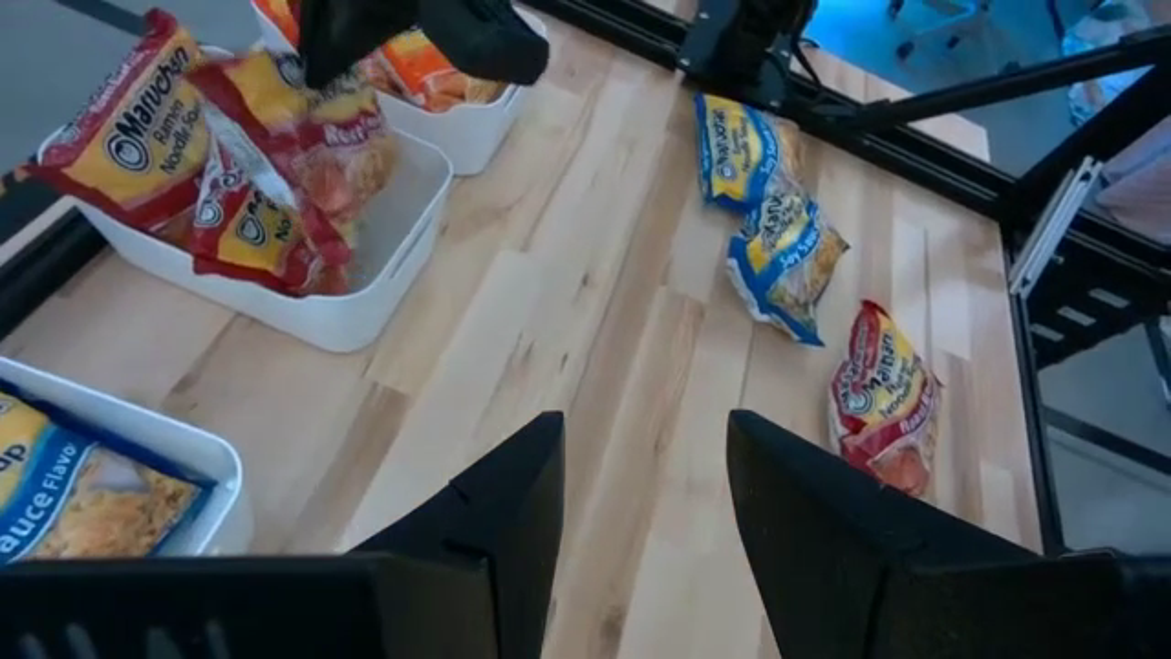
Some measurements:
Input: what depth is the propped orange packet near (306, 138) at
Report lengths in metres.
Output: 0.298 m
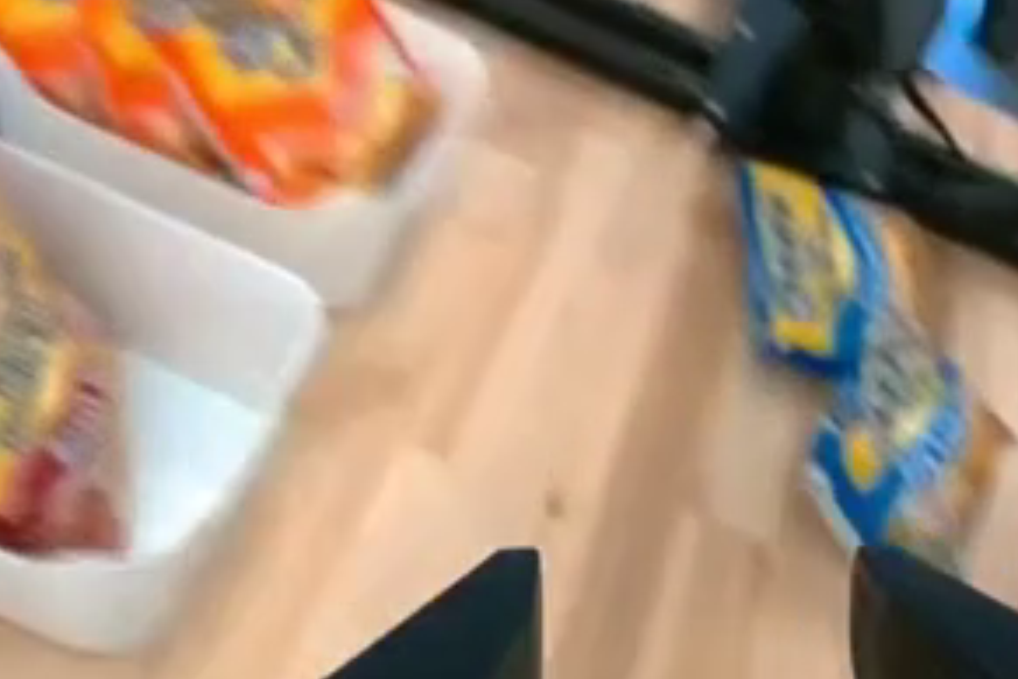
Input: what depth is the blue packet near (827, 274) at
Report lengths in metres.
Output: 0.607 m
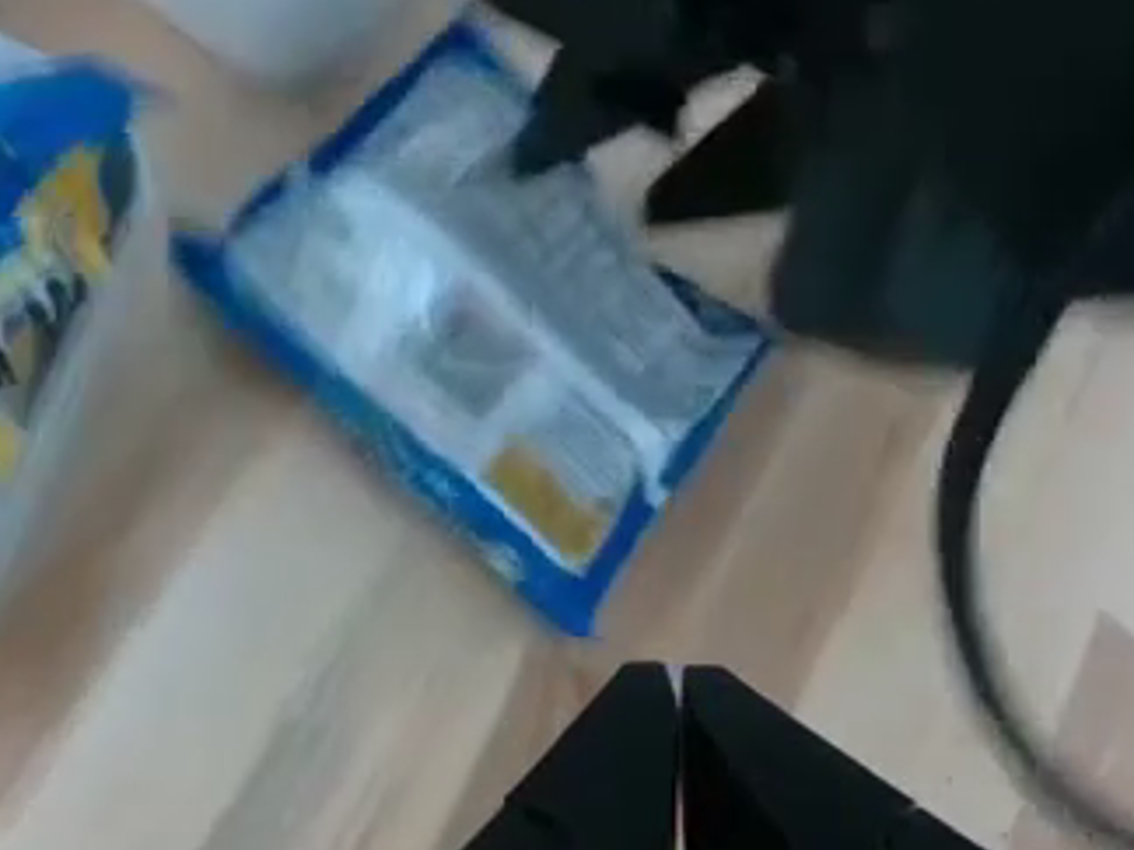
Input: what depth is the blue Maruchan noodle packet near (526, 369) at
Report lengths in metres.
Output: 0.332 m
